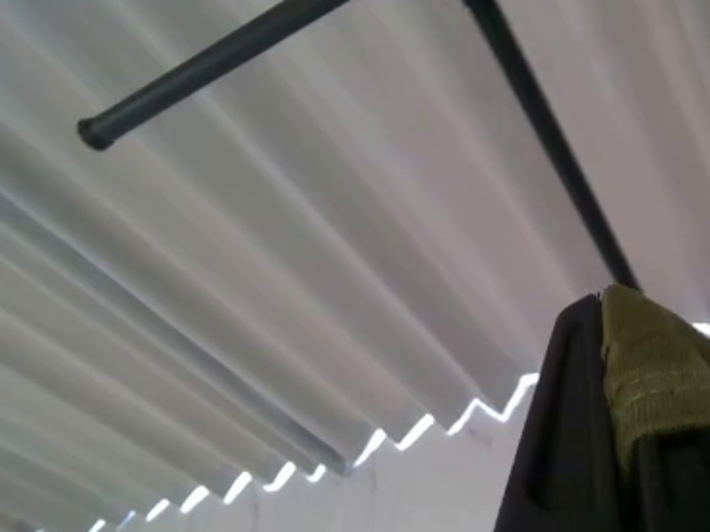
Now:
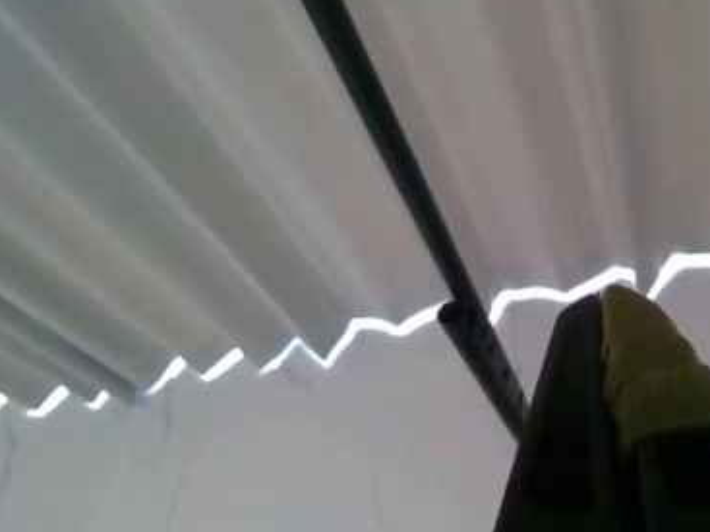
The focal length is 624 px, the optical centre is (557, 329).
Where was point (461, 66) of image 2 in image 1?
[596, 136]
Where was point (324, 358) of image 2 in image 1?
[500, 414]
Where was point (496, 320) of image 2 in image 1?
hidden
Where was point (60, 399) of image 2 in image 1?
[289, 474]
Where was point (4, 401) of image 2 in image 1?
[249, 478]
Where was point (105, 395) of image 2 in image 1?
[322, 469]
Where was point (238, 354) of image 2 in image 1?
[429, 420]
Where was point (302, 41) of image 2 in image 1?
[466, 140]
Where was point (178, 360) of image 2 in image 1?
[379, 432]
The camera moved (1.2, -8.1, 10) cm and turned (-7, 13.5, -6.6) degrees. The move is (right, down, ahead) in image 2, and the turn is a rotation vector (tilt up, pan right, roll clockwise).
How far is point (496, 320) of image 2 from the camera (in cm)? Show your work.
Same point in image 1: hidden, so can't triangulate
Depth by eye ≈ 150.0 cm
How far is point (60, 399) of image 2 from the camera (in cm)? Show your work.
Same point in image 1: (289, 474)
Lens distortion: too large to triangulate
Depth by eye ≈ 165.7 cm
